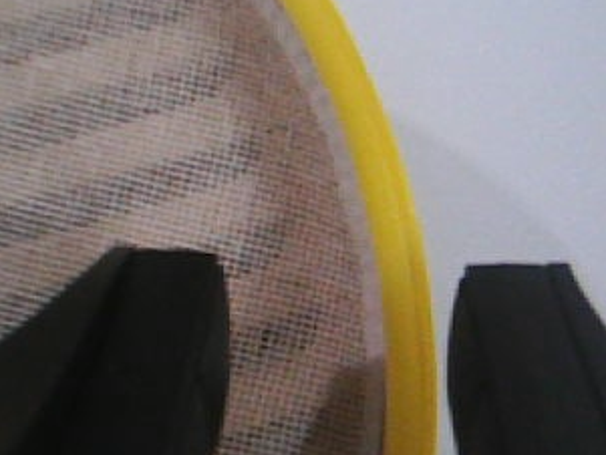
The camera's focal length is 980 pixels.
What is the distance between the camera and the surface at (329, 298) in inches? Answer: 7.6 inches
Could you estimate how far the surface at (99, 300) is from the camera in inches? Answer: 4.1 inches
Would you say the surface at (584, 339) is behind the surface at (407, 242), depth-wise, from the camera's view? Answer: No
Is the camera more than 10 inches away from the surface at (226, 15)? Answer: No
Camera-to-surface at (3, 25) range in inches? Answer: 8.0 inches
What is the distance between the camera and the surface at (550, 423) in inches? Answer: 3.4 inches
